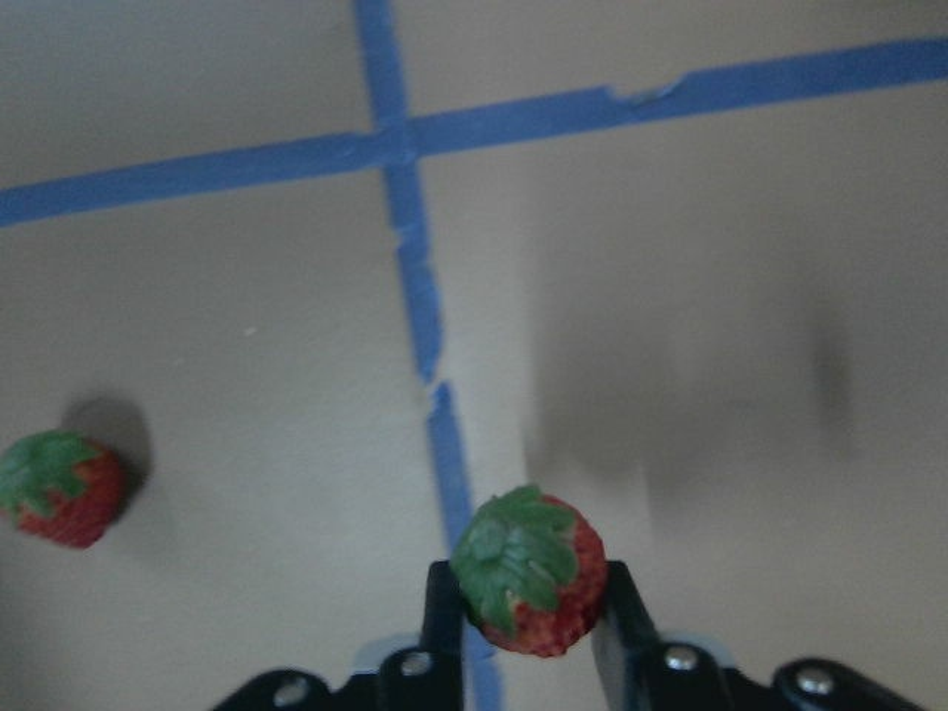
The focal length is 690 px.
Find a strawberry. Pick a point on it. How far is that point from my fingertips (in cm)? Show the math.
Where the fingertips would meet: pixel (528, 605), depth ~ 16.0 cm
Strawberry: pixel (528, 559), depth ~ 12.8 cm
Ahead = object depth - fingertip depth = 12.8 - 16.0 = -3.2 cm
Right of the fingertips ~ -0.3 cm
Down from the fingertips ~ -2.0 cm
Distance = sqrt(ahead**2 + right**2 + down**2) = sqrt((-3.2)**2 + (-0.3)**2 + (-2.0)**2) = 3.8 cm
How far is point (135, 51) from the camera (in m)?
0.180
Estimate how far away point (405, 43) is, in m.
0.169
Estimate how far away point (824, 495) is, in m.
0.176
